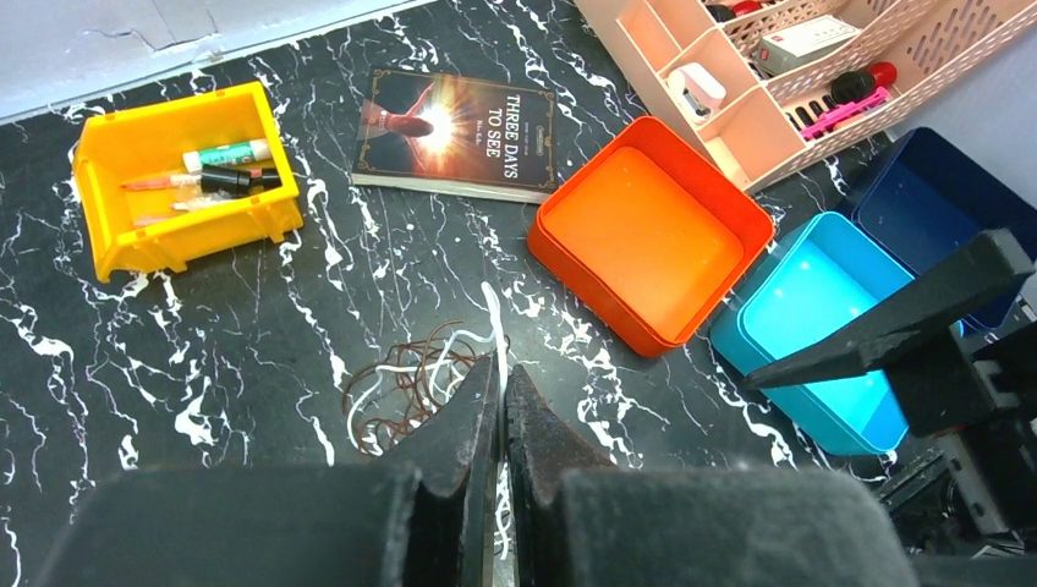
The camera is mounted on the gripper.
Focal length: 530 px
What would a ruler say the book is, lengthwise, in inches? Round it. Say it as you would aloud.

eight inches

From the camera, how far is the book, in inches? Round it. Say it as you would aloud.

twenty-two inches

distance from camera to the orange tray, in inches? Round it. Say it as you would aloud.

twenty-two inches

